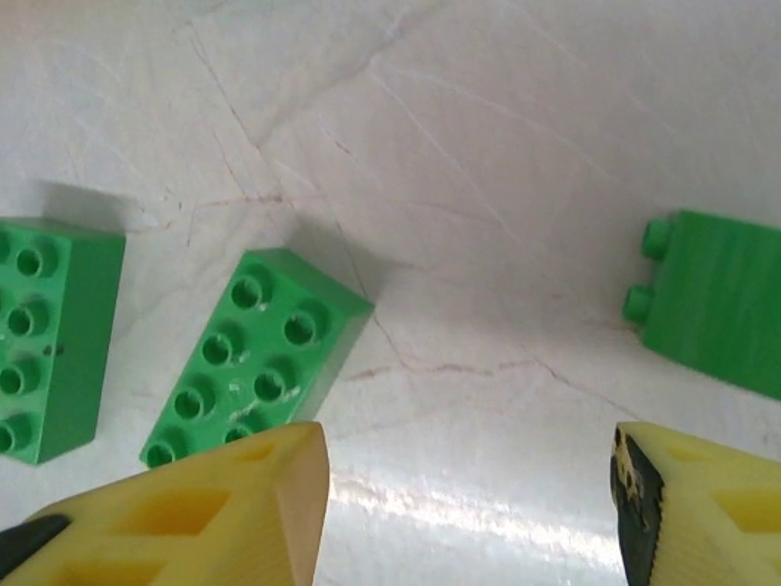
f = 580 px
Would a robot be mistaken if it reported that the green lego at pixel (739, 302) appears left of the green brick at pixel (281, 332) in the camera image? Format: JSON
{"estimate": "yes"}

If the green lego at pixel (739, 302) tows the green brick at pixel (281, 332) behind it, which way is the pair heading in the image, right or left? Format: JSON
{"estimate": "right"}

